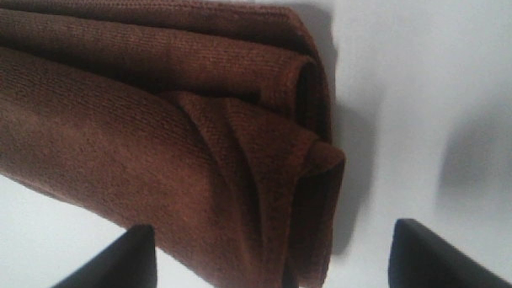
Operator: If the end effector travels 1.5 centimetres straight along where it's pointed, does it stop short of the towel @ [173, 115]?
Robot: yes
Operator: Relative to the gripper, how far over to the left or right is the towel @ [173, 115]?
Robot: It's 3.2 centimetres left.
